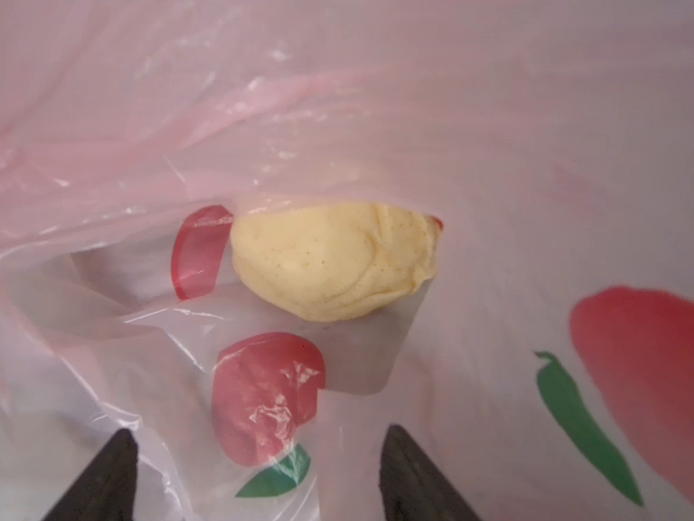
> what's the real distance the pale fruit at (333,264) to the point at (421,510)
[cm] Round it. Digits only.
9
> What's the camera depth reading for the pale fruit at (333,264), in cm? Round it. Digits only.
16
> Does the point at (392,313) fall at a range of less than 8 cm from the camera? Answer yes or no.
no
